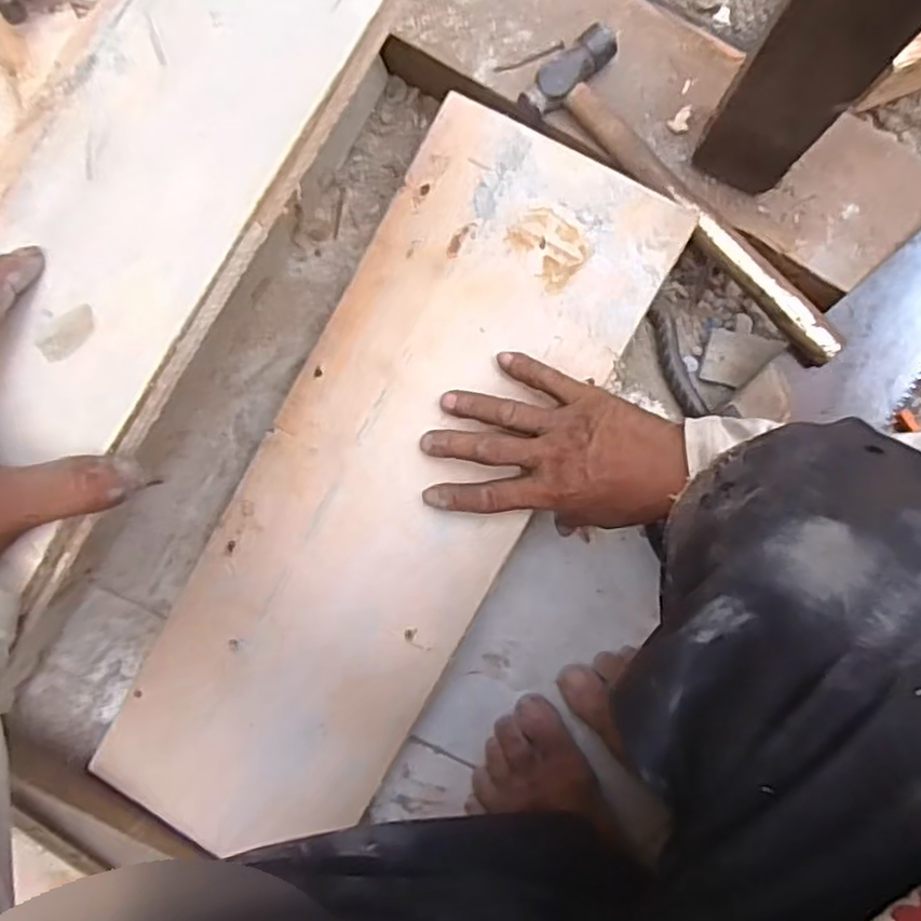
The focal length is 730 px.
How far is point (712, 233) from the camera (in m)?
0.511
